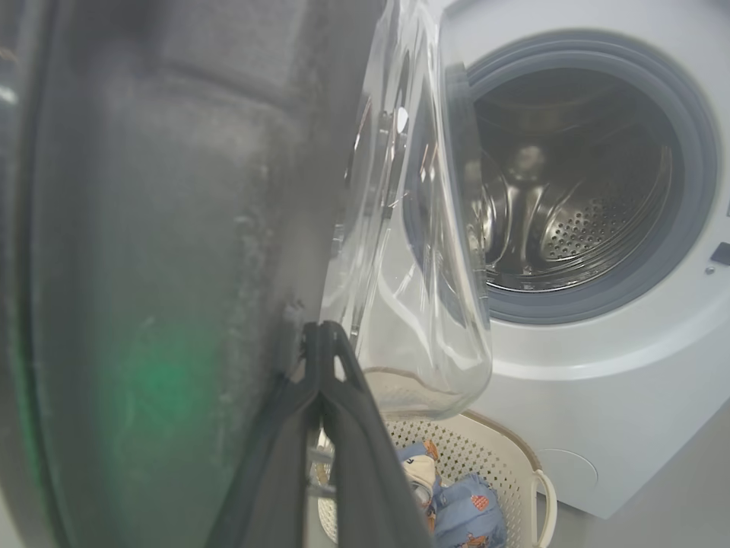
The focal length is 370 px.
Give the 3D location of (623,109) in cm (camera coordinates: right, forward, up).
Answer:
(26.4, 39.9, 16.8)

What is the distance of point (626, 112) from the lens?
1.311 ft

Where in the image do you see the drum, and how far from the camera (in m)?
(566, 213), 0.481 m

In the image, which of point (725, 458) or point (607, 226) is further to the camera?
point (725, 458)

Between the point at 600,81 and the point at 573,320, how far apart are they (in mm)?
281

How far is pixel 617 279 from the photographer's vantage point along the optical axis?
468 mm

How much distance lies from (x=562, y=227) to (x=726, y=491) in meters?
0.674

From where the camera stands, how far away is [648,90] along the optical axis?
377 mm

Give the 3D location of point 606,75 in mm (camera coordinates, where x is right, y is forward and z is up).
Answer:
(239, 383, 197)

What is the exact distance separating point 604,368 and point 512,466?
0.192 meters

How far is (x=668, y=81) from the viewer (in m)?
0.368

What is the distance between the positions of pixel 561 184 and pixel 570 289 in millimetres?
132

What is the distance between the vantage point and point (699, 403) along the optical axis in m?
0.478

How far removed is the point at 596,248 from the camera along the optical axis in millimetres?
477

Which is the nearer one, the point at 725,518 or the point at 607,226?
the point at 607,226

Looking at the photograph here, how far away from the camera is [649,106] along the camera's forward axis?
0.385 m

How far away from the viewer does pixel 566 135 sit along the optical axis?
1.449ft

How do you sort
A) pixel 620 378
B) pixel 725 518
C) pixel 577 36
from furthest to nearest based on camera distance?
pixel 725 518
pixel 620 378
pixel 577 36
